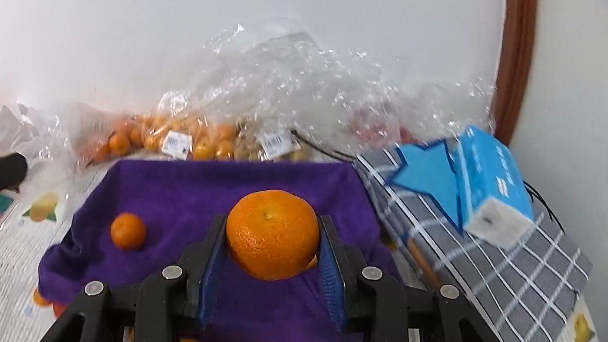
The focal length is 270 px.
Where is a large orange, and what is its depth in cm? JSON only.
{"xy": [272, 240], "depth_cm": 9.8}
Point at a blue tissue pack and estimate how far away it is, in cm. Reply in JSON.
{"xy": [492, 185], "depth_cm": 20.4}
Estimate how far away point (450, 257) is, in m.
0.185
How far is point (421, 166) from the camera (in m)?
0.299
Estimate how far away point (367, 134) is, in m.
0.381
